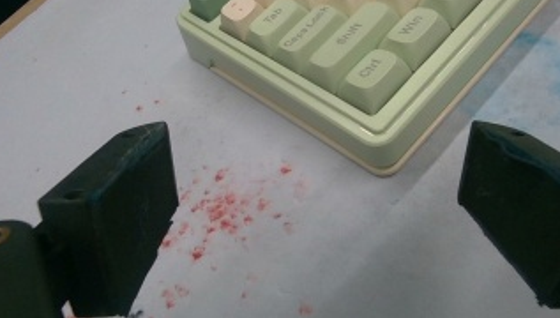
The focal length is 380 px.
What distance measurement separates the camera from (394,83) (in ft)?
0.442

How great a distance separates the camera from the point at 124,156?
0.085 meters

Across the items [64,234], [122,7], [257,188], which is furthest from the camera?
[122,7]

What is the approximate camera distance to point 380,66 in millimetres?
134

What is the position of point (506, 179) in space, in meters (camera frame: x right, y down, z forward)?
(0.051, 0.005, 0.083)

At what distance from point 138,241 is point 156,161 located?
0.020 m

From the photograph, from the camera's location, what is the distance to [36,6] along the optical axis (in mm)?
413

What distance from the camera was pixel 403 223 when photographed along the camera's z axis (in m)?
0.132

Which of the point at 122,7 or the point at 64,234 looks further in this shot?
the point at 122,7

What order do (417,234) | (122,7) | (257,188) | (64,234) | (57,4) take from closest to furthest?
(64,234) < (417,234) < (257,188) < (122,7) < (57,4)

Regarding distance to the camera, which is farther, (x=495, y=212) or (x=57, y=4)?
(x=57, y=4)

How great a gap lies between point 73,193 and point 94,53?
0.243 m

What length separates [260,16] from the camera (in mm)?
170

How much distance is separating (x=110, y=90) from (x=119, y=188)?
191 mm

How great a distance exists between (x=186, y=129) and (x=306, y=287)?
0.351 feet

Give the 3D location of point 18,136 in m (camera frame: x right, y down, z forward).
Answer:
(-0.171, -0.014, 0.260)

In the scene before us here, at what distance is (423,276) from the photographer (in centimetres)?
12.0

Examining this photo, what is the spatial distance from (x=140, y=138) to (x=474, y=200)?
84 mm

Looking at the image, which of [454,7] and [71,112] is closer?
[454,7]

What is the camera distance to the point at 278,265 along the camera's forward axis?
0.141 m

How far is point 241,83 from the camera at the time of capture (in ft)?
0.643

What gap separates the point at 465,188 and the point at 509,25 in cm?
8.4

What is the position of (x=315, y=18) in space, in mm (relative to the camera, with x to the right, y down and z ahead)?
(15, -58, 159)
